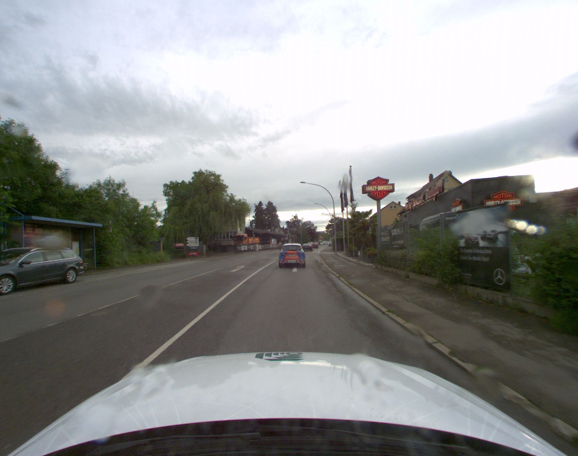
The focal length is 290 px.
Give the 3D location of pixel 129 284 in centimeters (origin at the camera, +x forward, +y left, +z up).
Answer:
(1052, 604, -210)

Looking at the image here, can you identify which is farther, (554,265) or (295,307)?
(295,307)

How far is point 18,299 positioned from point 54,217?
31.8 feet

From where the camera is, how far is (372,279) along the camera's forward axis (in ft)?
35.4

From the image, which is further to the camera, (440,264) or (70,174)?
(70,174)

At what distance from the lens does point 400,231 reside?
11785 mm

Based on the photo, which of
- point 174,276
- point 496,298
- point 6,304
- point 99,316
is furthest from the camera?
point 174,276

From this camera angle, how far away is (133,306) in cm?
668

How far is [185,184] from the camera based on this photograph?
163 feet

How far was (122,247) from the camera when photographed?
80.2ft

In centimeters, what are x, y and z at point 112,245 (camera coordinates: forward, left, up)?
(1980, 1254, -122)

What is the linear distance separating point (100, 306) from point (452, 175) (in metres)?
49.0

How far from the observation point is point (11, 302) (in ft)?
23.4

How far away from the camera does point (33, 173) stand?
15.0 m

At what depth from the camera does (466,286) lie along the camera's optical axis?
728 centimetres

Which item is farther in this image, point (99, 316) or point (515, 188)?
point (515, 188)

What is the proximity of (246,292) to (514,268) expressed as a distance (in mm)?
6352

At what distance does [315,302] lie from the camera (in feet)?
23.6

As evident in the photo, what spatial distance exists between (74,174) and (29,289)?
11132 millimetres

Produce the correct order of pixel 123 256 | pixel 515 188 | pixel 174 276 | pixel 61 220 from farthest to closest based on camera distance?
pixel 123 256
pixel 515 188
pixel 61 220
pixel 174 276

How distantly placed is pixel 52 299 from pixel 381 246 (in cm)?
1325

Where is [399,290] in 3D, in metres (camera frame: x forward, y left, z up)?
(8.32, -3.12, -1.76)

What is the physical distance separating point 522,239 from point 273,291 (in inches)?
242
